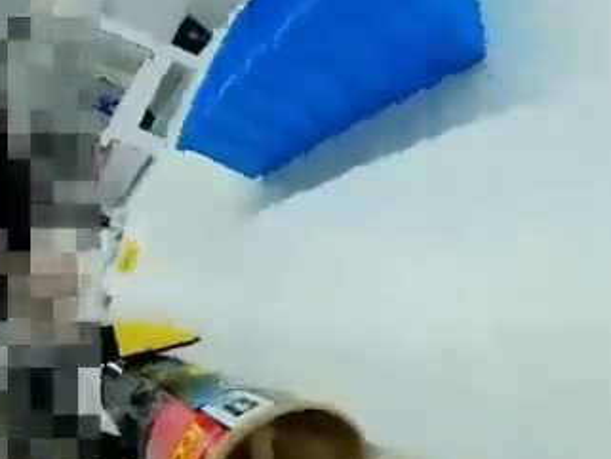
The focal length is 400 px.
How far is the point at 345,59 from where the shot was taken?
0.617 ft

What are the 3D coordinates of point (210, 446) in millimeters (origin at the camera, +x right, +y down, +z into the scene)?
(-27, 62, 101)

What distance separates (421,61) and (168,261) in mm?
392

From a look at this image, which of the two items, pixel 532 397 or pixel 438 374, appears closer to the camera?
pixel 532 397

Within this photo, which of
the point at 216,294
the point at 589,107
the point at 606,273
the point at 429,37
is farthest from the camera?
the point at 216,294

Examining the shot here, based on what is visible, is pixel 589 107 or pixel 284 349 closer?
pixel 589 107

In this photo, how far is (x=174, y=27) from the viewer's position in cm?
249.4

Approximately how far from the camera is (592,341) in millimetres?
90

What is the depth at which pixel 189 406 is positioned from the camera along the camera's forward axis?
12.8 centimetres

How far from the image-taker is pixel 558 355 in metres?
0.097

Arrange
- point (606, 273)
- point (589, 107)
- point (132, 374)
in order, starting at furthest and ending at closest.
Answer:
point (132, 374) → point (589, 107) → point (606, 273)

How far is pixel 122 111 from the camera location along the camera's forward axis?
105.3 cm

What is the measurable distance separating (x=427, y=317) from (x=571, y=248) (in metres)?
0.060

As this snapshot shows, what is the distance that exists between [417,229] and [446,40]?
0.089 m

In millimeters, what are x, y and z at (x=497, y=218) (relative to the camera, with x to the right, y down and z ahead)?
(70, -6, 135)

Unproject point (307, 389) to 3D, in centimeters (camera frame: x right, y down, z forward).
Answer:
(0.2, 7.4, 17.8)

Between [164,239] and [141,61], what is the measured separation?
2.987 ft

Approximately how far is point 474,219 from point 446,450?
8.3 centimetres

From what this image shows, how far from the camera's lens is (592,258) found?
99 mm

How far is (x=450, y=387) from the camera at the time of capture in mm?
122

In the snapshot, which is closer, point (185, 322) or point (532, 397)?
point (532, 397)

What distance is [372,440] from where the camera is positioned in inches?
5.33

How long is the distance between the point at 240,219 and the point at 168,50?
1093 mm
